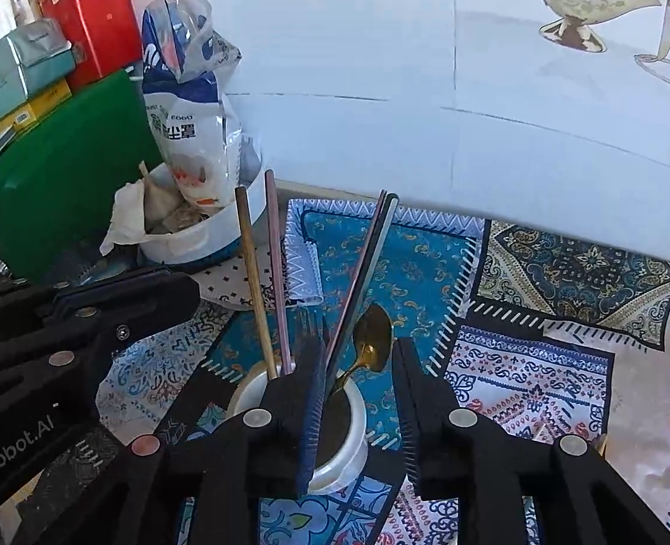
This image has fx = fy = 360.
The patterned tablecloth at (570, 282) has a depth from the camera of 339 millimeters.
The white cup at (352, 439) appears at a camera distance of 204 millimeters.
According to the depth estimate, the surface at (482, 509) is 51 millimeters from the camera.
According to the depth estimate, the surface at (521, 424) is 268 millimeters from the camera.
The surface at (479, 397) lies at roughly 293 millimeters from the camera.
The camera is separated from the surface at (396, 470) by 265 millimeters.
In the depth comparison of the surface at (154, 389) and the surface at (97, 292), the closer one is the surface at (97, 292).
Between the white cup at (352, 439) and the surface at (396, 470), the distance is 95 millimeters.
